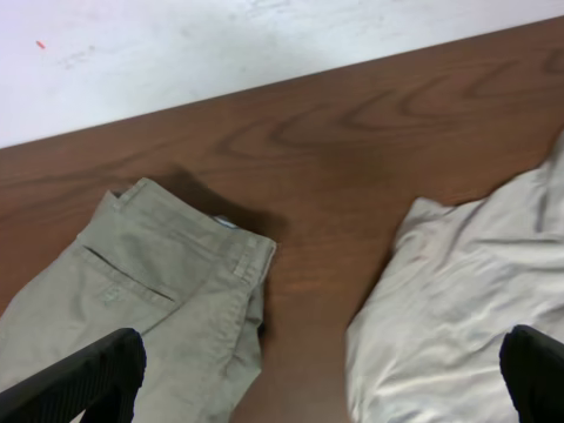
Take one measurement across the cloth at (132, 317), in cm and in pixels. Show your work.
True span ≈ 26.0 cm
Edge pixels: (41, 272), (254, 378)
Span in the image = √((254 - 41)² + (378 - 272)²) = 238 px
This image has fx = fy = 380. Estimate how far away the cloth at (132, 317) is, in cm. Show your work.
Distance = focal length × true span / span in the image = 380 × 26.0 / 238 = 41.5 cm
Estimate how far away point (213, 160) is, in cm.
59.8
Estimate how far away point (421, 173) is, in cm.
55.7
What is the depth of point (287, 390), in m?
0.473
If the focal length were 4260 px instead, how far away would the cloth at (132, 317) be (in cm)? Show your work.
Distance = focal length × true span / span in the image = 4260 × 26.0 / 238 = 465.4 cm
